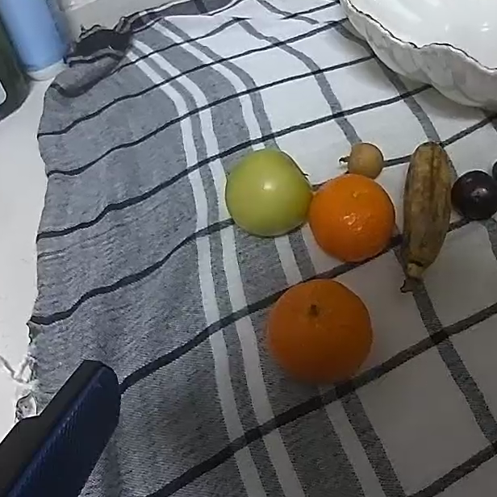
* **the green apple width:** 45 mm.
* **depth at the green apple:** 257 mm.
